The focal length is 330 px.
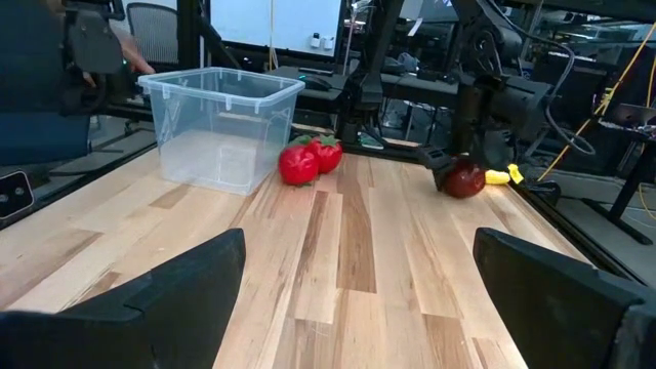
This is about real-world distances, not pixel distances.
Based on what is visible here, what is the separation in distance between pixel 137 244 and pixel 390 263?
0.29m

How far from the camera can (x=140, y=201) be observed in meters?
0.44

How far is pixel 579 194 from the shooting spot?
11.229ft

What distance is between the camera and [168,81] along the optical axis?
1.652 ft

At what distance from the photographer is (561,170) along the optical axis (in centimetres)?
370.4

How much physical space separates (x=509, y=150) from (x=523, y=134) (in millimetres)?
50

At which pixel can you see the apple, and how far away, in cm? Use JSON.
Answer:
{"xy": [463, 179], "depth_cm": 57.9}

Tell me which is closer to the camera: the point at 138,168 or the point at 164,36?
the point at 138,168

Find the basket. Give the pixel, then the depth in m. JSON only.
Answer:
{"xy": [221, 122], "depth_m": 0.444}

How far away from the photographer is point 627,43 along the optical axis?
2.19m

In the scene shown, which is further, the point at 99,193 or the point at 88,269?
the point at 99,193

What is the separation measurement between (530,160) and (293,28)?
271.5cm

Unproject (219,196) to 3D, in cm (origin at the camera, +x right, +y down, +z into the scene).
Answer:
(-16.8, 1.5, 48.8)

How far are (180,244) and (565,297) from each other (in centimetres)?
37.8

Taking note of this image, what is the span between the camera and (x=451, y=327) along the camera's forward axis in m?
0.32

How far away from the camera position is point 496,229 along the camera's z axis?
0.53 m

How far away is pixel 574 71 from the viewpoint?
2076mm

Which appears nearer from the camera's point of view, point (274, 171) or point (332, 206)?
point (332, 206)

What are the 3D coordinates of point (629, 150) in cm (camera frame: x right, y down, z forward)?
(320.4, -38.7, 355.9)
